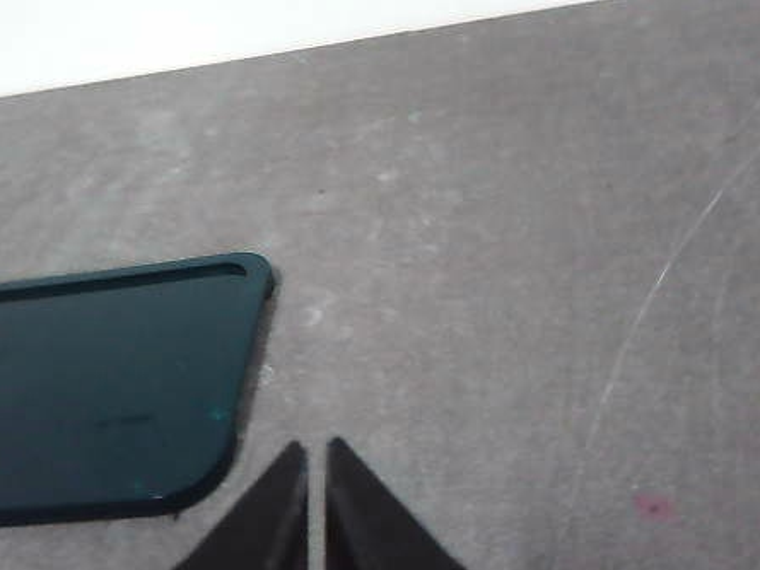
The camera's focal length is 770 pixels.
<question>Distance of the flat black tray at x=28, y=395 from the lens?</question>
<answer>34.6 cm</answer>
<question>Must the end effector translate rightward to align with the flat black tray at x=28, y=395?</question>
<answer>No</answer>
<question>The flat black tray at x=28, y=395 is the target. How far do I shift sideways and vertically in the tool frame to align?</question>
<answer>Left: 12.8 cm and down: 10.1 cm</answer>
